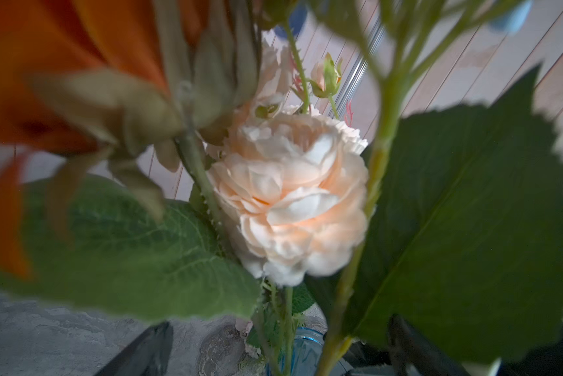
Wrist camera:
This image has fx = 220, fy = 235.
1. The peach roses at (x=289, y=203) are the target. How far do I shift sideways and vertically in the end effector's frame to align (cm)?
right: 0.6 centimetres and up: 4.7 centimetres
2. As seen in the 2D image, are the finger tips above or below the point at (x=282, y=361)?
above
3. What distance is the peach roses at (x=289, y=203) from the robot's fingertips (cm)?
5.1 centimetres
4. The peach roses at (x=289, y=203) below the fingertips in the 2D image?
no
